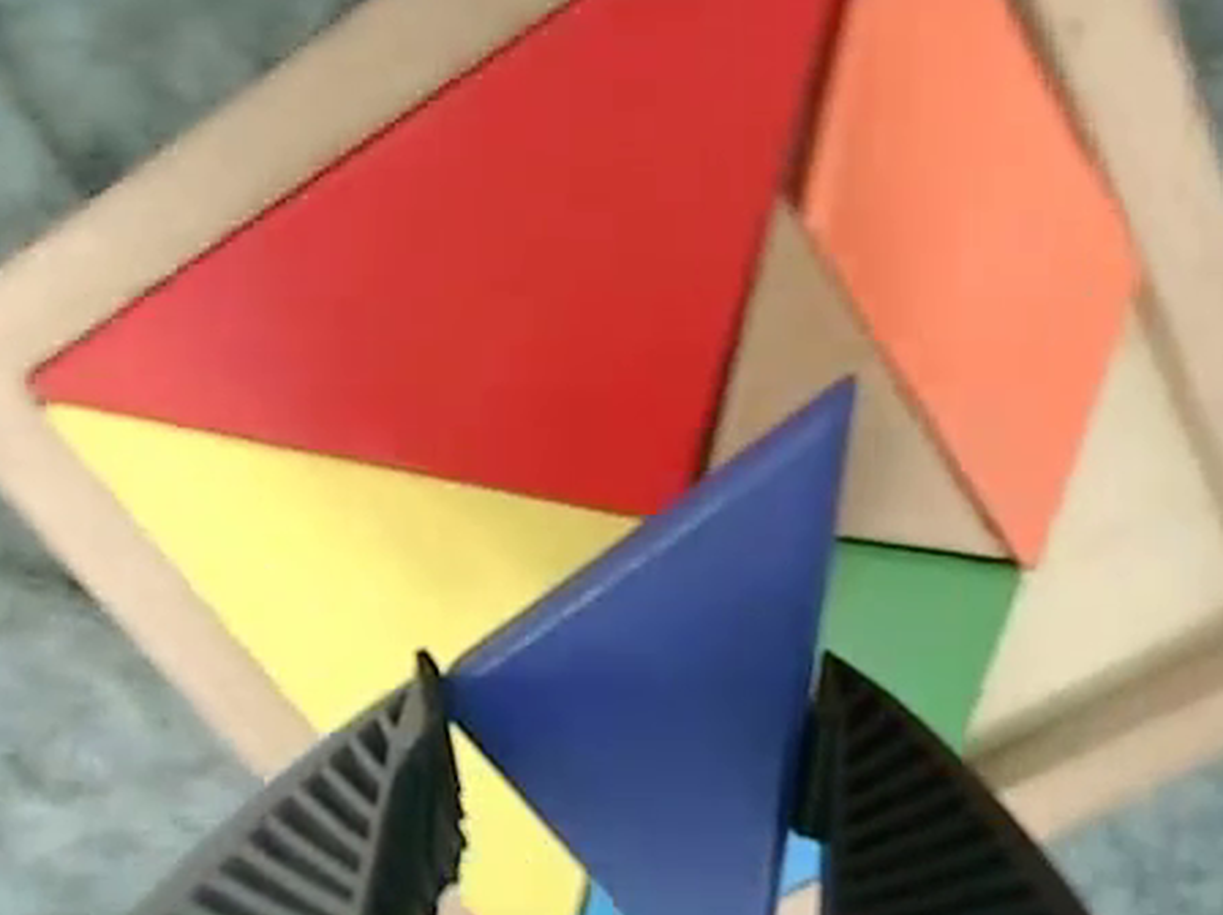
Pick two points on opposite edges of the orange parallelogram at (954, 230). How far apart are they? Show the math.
Actual size ≈ 2.3 cm
Edge pixels: (844, 287), (1092, 161)
Size in pixels = √((1092 − 844)² + (287 − 161)²) = 278 px
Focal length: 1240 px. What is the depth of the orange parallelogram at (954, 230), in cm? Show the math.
Distance = focal length × actual size ÷ size in pixels = 1240 × 2.3 ÷ 278 = 10.3 cm
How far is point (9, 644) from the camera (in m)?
0.133
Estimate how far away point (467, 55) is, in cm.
10.2
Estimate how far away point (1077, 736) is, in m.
0.135
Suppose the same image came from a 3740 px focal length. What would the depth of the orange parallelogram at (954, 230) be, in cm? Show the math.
Distance = focal length × actual size ÷ size in pixels = 3740 × 2.3 ÷ 278 = 30.9 cm
